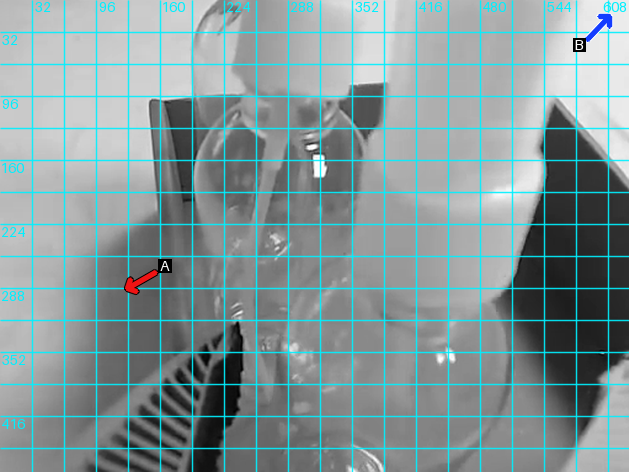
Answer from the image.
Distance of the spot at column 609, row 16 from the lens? 46.9 cm
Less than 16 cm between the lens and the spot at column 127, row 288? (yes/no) no
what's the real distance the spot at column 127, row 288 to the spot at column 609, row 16 44.8 cm
